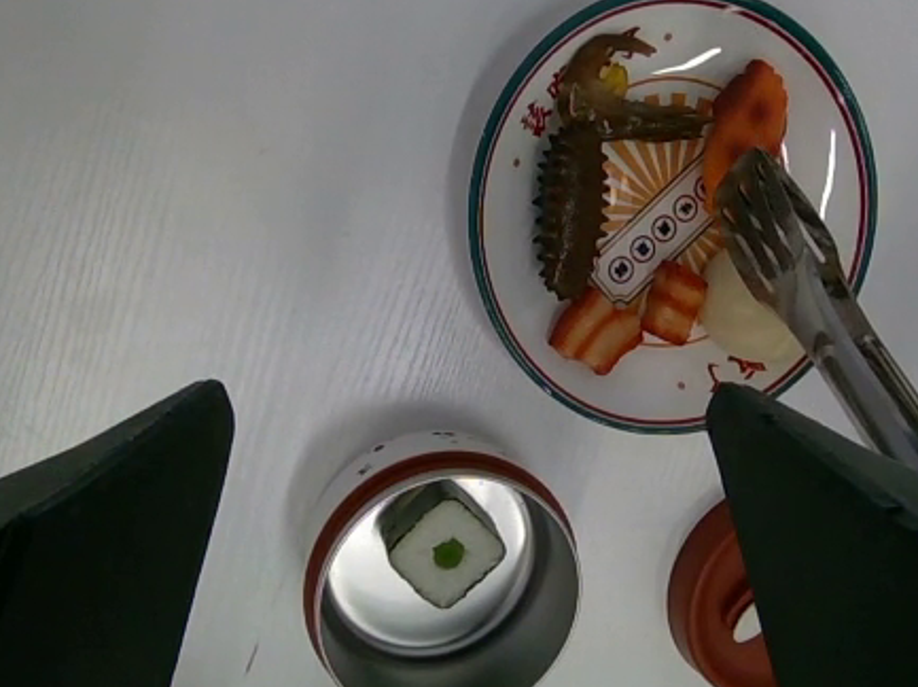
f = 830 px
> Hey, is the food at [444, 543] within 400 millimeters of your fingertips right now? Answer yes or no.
Yes
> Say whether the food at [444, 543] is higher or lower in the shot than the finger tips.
Lower
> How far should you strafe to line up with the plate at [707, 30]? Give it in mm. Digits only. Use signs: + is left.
-98
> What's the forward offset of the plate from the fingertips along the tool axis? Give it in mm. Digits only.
245
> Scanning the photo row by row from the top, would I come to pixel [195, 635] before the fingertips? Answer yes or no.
No
